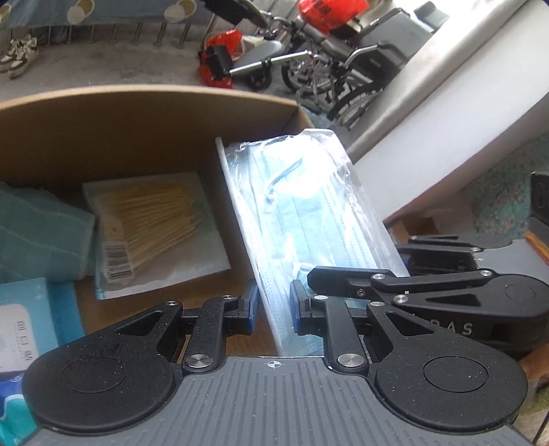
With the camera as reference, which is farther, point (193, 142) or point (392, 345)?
point (193, 142)

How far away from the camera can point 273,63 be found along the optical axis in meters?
0.784

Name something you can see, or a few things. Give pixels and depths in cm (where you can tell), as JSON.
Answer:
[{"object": "folded green cloth", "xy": [37, 233]}, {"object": "wheelchair", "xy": [308, 58], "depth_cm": 80.3}, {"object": "blue tissue pack", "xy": [24, 329]}]

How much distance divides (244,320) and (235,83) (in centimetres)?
140.0

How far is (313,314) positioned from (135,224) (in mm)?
169

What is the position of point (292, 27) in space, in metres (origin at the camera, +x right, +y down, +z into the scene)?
(0.080, -0.973, 0.981)

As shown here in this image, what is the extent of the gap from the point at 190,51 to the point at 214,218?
1509 millimetres

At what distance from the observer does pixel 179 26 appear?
1072 mm

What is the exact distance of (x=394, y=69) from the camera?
86.8 centimetres

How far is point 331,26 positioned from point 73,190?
1201 millimetres

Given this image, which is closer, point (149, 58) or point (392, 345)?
point (392, 345)

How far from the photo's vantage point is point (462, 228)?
3.456ft

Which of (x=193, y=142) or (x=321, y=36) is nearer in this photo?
(x=193, y=142)

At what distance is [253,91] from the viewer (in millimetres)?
1263

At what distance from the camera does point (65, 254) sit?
14.3cm

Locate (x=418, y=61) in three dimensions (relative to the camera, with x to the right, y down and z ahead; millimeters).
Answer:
(534, -617, 708)

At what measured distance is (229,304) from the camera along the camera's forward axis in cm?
9.7

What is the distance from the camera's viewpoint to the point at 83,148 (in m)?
0.143
